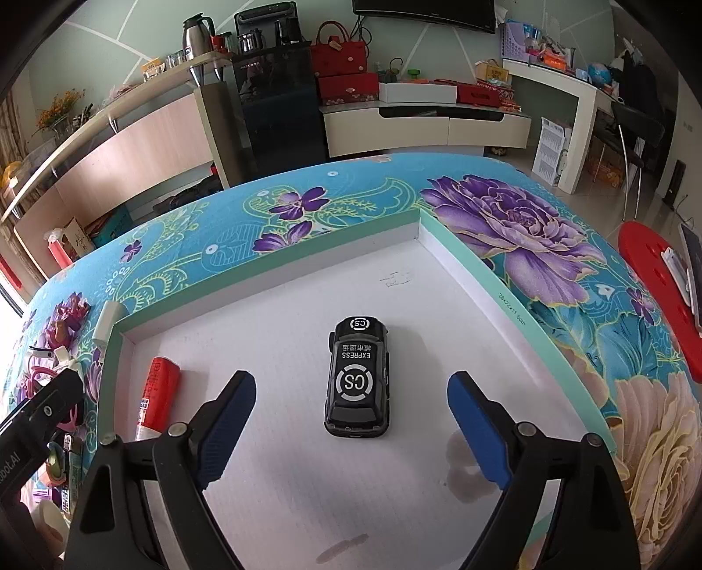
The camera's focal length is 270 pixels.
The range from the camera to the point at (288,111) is ninety-two centimetres.
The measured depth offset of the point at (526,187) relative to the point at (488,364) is fourteen centimetres.
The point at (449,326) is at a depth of seventeen centimetres.
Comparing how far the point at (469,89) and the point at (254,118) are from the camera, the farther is the point at (469,89).
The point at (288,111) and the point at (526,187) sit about one hundred four centimetres from each other.
